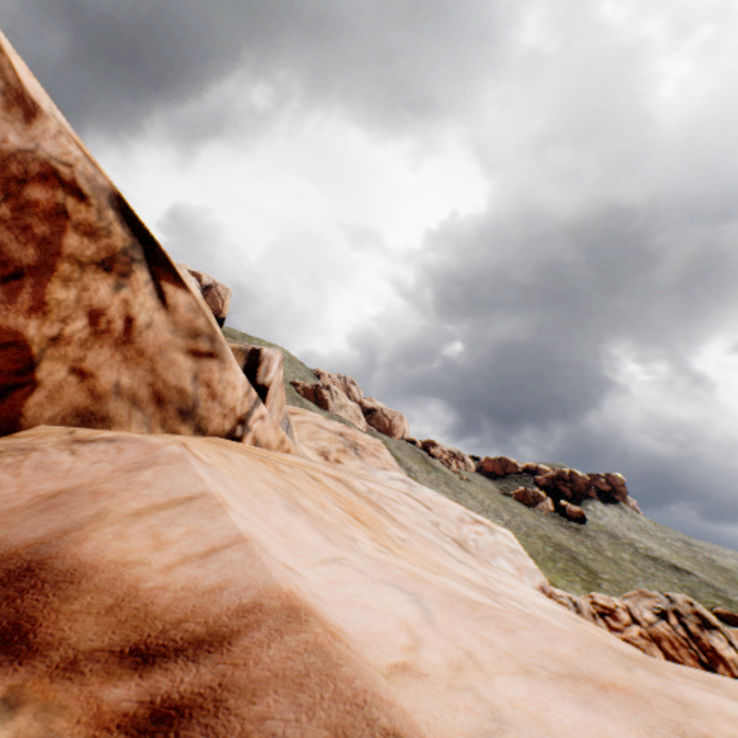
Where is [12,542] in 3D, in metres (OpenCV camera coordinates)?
(-2.33, 1.12, 3.07)

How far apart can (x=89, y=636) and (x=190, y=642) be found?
48cm

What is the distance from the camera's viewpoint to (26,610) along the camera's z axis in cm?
235

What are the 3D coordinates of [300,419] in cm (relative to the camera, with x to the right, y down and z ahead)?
(-421, 287, 2891)

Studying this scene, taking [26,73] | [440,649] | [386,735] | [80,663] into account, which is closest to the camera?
[386,735]

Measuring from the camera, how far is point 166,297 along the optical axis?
7.38m

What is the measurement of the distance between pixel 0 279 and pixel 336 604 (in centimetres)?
543

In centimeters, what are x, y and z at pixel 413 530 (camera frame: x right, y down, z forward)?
(63, 241, 769)

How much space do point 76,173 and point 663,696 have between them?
7.89m

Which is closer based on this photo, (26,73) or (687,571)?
(26,73)

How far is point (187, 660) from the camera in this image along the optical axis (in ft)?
6.71

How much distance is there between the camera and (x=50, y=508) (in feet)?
11.7

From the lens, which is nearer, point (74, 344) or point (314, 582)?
point (314, 582)

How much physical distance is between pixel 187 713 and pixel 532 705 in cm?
167

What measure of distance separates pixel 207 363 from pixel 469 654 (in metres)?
6.27

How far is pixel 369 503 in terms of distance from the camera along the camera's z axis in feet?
25.3

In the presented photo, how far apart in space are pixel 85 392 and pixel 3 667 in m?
4.75

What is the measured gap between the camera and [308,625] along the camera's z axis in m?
2.25

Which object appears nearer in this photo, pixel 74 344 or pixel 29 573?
pixel 29 573

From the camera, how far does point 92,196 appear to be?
6.33 m

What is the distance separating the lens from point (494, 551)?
2106 centimetres

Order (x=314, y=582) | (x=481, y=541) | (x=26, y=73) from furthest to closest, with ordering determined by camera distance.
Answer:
(x=481, y=541) > (x=26, y=73) > (x=314, y=582)

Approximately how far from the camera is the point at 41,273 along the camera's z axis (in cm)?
579
